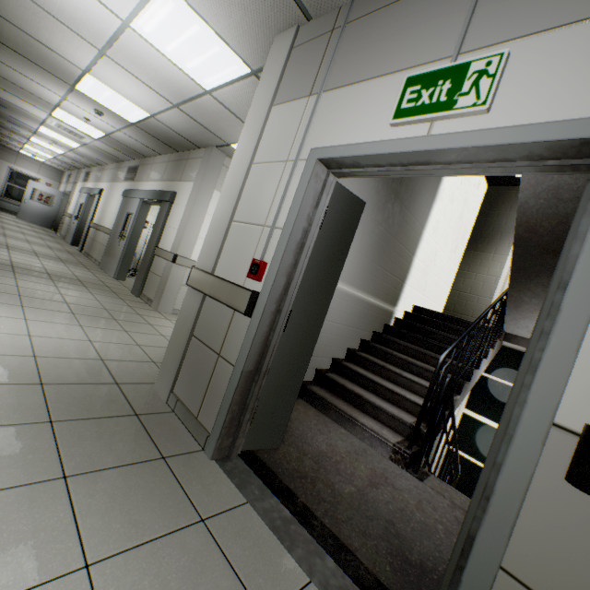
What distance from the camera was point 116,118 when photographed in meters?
5.87

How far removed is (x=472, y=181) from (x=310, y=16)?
5.38 m

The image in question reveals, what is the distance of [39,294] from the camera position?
4125 millimetres

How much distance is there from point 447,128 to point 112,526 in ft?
7.80

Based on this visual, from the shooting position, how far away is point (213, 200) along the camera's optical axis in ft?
19.2

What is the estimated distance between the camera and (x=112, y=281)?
700 cm

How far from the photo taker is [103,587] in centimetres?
106

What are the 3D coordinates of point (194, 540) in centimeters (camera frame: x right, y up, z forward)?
(-46, -113, 136)

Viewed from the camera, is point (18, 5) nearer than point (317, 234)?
No

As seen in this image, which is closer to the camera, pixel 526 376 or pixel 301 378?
pixel 526 376

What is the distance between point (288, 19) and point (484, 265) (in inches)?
249

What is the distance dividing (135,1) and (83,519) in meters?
4.03

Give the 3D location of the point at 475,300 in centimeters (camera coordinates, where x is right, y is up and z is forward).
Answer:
(407, -14, 666)

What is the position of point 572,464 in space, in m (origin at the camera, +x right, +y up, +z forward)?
(0.85, -0.52, 0.90)

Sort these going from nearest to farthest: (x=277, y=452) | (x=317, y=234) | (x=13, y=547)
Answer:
(x=13, y=547)
(x=317, y=234)
(x=277, y=452)

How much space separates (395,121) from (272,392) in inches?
75.0

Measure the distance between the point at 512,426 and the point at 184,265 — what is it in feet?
18.3

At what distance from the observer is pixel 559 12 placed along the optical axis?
121 centimetres

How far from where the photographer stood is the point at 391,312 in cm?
515

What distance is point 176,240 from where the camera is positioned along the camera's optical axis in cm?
570

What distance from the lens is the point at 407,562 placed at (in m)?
1.67

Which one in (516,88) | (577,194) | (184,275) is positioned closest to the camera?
(516,88)

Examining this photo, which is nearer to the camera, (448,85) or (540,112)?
(540,112)
